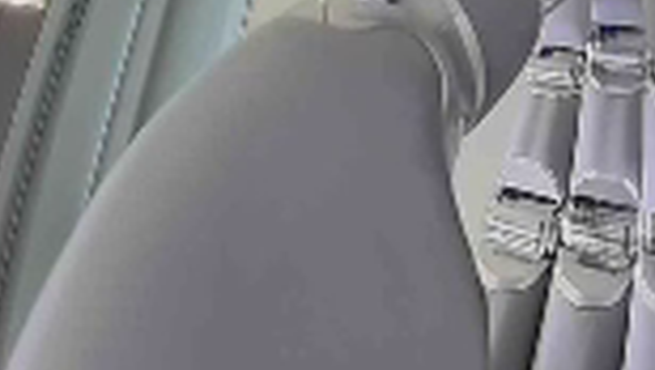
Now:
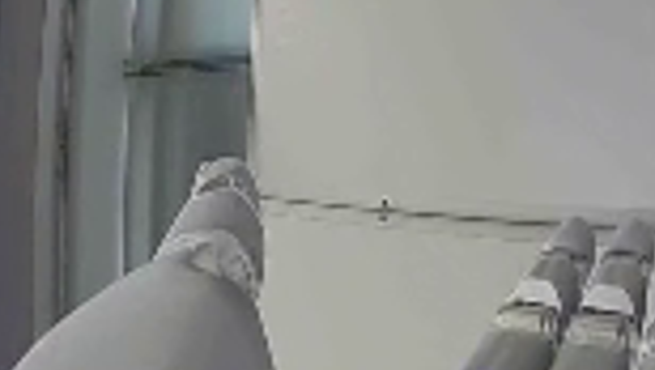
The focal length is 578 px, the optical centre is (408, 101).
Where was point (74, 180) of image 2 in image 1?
[3, 336]
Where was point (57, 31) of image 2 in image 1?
[12, 181]
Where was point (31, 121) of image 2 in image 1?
out of view
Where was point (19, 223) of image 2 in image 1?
out of view
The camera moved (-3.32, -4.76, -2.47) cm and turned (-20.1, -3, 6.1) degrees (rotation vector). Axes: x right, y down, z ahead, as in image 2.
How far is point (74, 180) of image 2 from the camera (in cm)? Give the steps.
Same point in image 1: (3, 336)
Lens distortion: too large to triangulate
Depth ≈ 145.6 cm
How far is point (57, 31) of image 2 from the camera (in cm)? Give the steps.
Same point in image 1: (12, 181)
Lens distortion: too large to triangulate
Depth ≈ 142.2 cm
